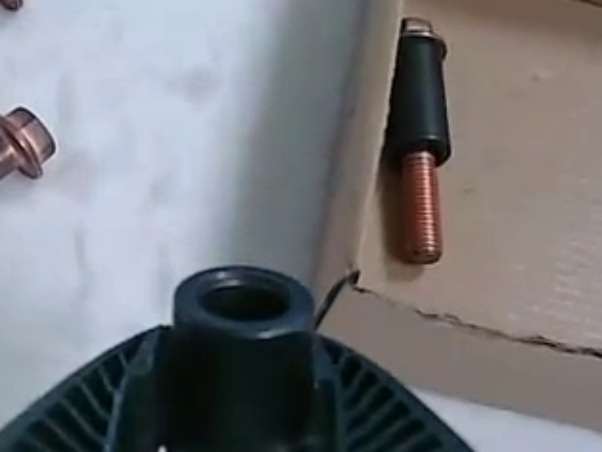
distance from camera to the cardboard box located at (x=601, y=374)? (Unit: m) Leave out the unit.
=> 0.197
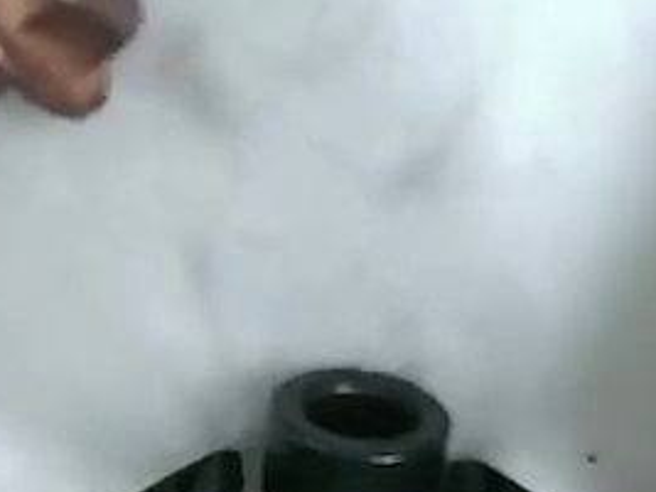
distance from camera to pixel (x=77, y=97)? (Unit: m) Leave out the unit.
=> 0.131
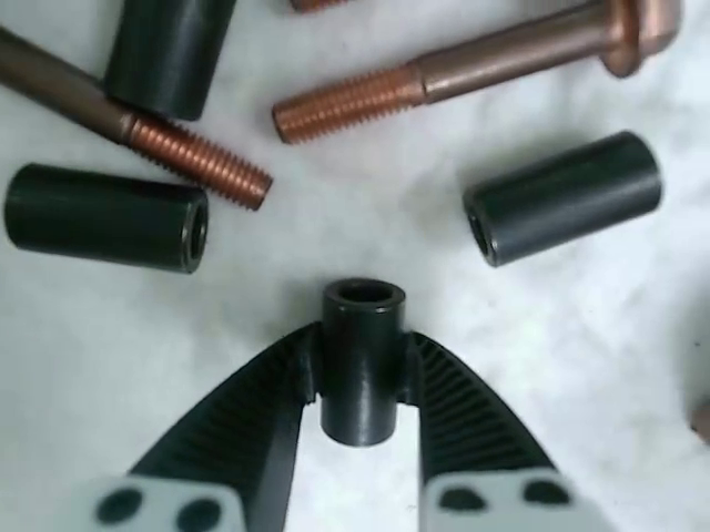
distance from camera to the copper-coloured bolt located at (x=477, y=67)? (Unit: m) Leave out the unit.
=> 0.111
